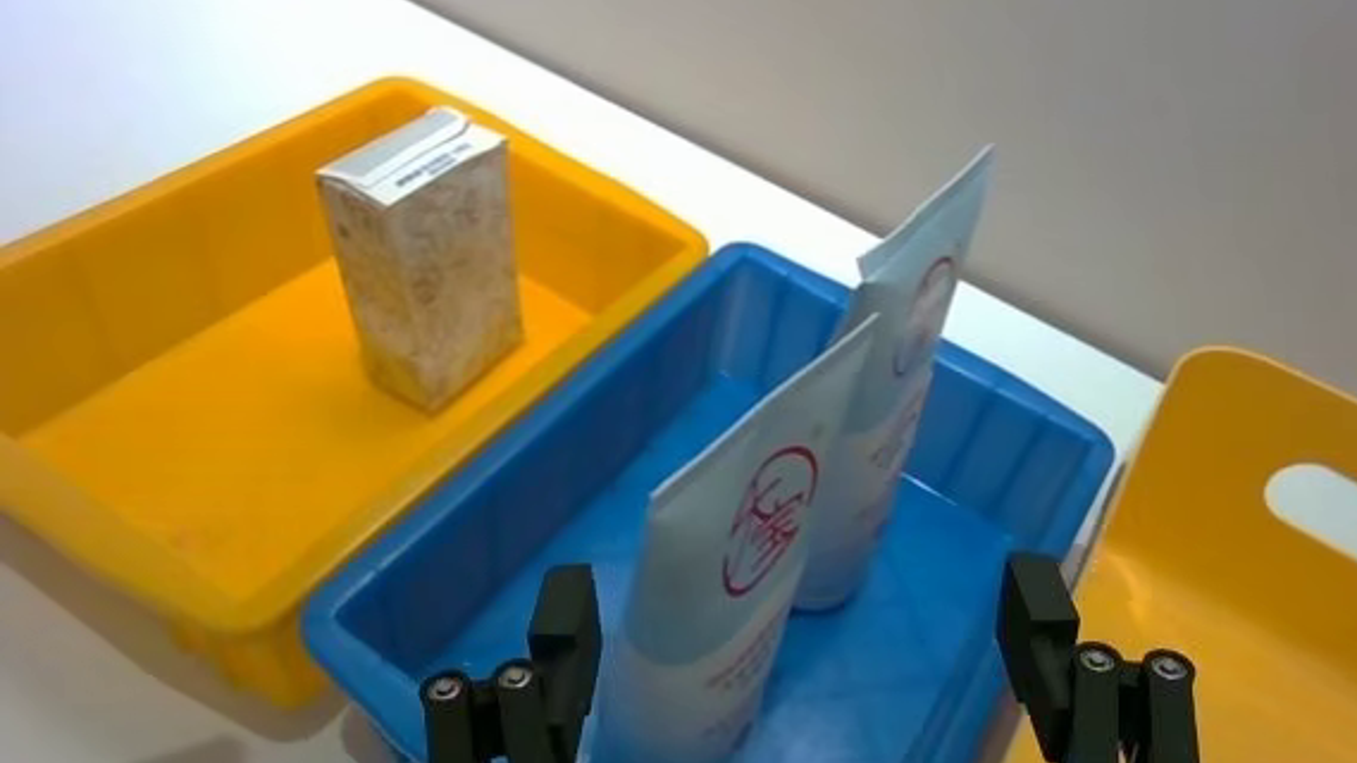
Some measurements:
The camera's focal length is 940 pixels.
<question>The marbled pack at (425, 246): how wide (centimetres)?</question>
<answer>6.7 centimetres</answer>
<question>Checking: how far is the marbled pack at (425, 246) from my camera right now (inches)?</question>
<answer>13.3 inches</answer>
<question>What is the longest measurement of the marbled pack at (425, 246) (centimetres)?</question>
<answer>10.9 centimetres</answer>
